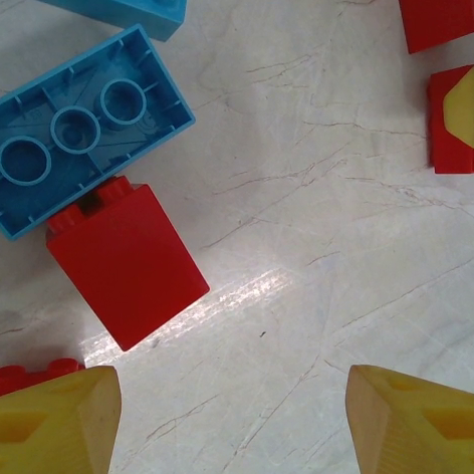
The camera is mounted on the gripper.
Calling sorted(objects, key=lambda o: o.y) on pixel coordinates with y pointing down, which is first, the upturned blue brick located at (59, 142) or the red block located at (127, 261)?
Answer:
the upturned blue brick
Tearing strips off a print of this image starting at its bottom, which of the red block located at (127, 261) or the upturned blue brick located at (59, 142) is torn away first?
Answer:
the red block
